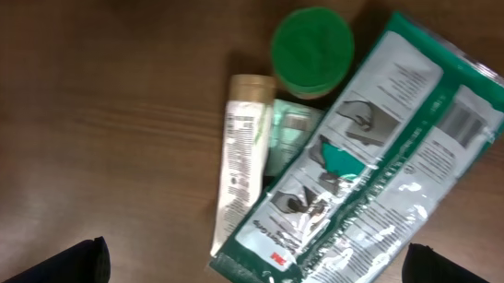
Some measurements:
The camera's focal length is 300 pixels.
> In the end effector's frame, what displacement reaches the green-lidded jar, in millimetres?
right 51 mm / up 53 mm / forward 186 mm
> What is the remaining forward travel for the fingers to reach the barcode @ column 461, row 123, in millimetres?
around 179 mm
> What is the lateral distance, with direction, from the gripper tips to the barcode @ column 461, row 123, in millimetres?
right 188 mm
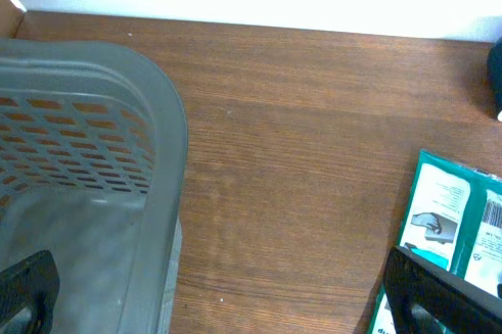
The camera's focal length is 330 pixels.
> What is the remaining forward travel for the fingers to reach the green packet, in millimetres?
around 264 mm
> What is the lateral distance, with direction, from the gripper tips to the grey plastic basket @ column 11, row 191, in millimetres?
left 280 mm
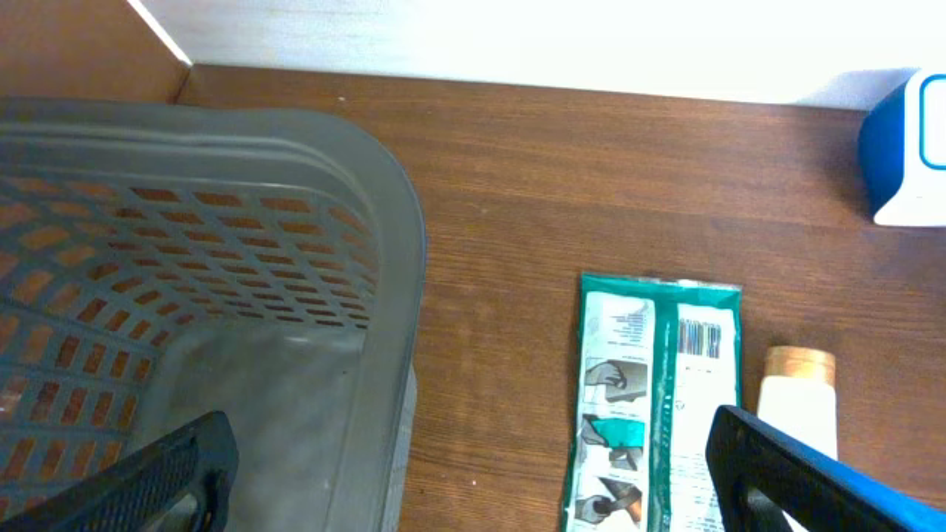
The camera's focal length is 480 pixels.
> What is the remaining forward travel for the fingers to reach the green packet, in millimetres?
around 288 mm
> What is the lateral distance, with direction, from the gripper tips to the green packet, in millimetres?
right 162 mm
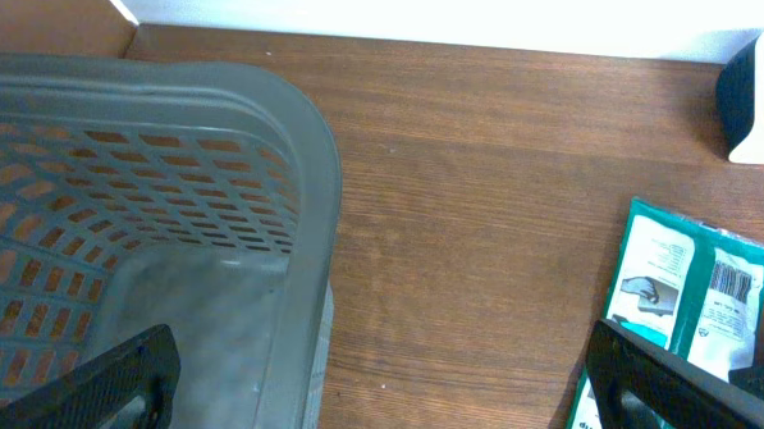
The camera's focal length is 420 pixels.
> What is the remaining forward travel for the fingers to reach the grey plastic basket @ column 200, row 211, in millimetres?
around 239 mm
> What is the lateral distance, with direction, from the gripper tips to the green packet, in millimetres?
right 306 mm
